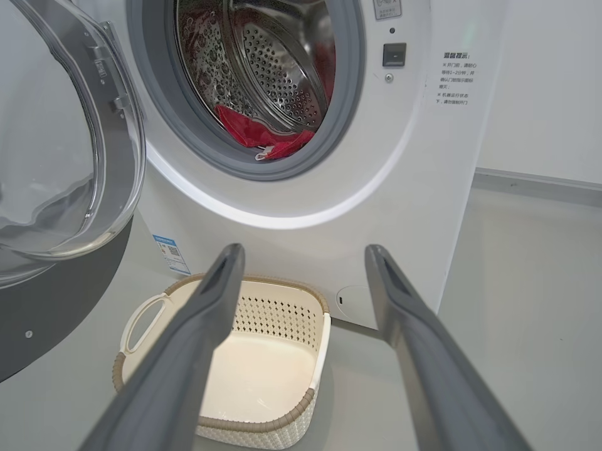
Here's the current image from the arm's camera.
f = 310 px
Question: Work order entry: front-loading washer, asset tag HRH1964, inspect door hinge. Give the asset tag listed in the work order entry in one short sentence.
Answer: The asset tag is HRH1964.

Question: How far away from the viewer does the surface at column 512, row 374 sit?
Answer: 472 mm.

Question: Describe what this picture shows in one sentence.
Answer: An open front-loading washing machine with red fabric inside stands on a grey floor, with an empty cream basket in front of it and two grey gripper fingers in the foreground.

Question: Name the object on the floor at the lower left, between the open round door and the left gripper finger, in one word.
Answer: Basket

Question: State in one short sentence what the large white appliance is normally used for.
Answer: It is normally used for washing clothes.

Question: For this image, is the basket @ column 279, row 313 less than 400 mm away from the camera?
Answer: Nope.

